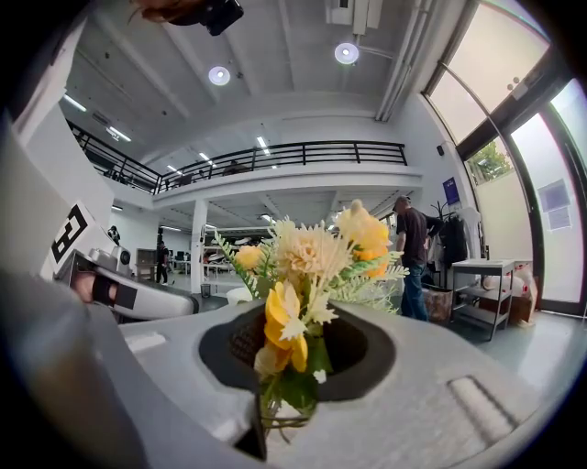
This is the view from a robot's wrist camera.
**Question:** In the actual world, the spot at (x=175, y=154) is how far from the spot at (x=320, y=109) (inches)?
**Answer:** Around 276.6 inches, point to point.

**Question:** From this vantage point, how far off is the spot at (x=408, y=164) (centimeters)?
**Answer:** Its depth is about 285.2 centimeters.

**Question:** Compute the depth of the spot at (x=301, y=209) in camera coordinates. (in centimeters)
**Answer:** It's 501.2 centimeters away.

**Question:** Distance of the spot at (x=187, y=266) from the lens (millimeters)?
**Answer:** I'd estimate 6605 millimeters.

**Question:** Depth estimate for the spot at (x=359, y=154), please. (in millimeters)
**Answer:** Roughly 3041 millimeters.

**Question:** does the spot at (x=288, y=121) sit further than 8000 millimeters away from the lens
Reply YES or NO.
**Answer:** NO.

